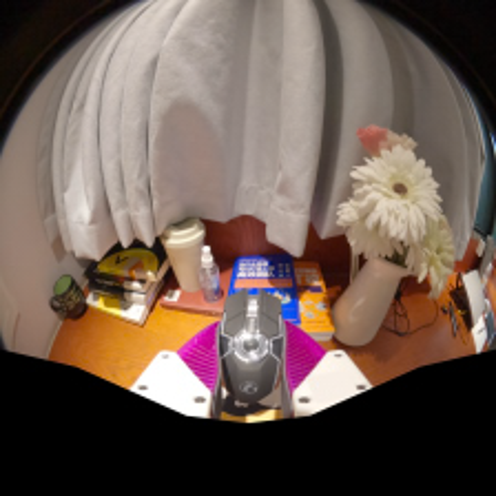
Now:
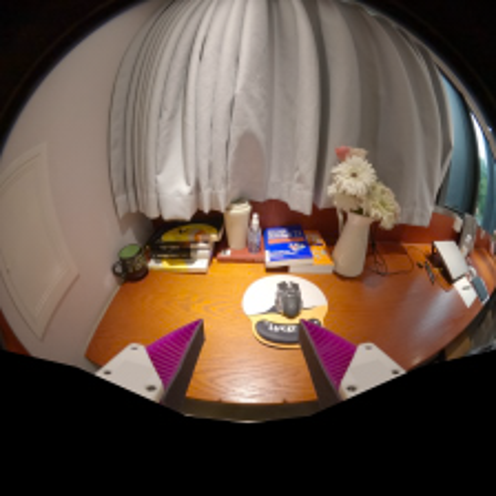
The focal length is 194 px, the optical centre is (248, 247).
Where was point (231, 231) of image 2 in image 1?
[176, 267]
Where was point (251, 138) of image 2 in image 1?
[189, 113]
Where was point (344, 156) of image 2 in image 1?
[376, 145]
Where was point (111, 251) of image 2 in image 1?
[47, 283]
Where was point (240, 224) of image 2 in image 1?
[186, 260]
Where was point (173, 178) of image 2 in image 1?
[77, 196]
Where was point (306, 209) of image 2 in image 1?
[294, 244]
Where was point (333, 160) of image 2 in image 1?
[351, 153]
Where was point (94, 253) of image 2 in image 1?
[28, 289]
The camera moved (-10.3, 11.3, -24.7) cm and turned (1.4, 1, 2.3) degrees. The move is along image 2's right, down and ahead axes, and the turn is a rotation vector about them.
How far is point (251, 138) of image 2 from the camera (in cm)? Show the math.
In image 1: (189, 113)
Lens distortion: too large to triangulate
Depth ≈ 46.7 cm
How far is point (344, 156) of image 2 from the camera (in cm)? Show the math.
In image 1: (376, 145)
Lens distortion: too large to triangulate
Depth ≈ 42.8 cm
